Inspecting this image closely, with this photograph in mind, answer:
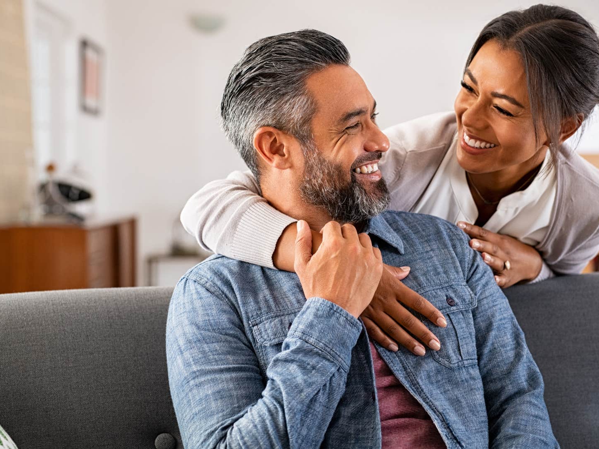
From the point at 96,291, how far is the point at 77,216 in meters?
2.73

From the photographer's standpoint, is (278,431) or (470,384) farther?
(470,384)

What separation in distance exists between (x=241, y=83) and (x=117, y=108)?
5124 millimetres

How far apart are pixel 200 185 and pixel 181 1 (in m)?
1.67

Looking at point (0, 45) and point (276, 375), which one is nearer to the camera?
point (276, 375)

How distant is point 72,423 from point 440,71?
570 centimetres

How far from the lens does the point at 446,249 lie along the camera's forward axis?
1.36 meters

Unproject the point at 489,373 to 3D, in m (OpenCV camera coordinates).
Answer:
(0.36, 0.28, 1.26)

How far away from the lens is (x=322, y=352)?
1062 mm

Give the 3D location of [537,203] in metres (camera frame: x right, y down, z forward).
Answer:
(0.54, -0.05, 1.52)

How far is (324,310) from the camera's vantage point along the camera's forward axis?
1.08 metres

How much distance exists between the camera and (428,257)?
1354mm

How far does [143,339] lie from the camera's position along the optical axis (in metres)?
1.39

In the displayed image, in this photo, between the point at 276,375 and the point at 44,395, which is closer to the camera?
the point at 276,375

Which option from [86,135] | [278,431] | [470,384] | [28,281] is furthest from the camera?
[86,135]

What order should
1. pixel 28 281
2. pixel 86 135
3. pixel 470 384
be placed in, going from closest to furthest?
pixel 470 384 → pixel 28 281 → pixel 86 135

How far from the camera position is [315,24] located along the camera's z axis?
21.0 ft

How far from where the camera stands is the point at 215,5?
6.28m

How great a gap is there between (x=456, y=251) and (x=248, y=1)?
17.8ft

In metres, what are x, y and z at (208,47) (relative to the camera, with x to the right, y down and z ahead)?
(-0.83, -1.62, 6.28)

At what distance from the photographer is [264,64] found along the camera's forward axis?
1.34 m

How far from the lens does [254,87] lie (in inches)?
53.9

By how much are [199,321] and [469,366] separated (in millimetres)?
496
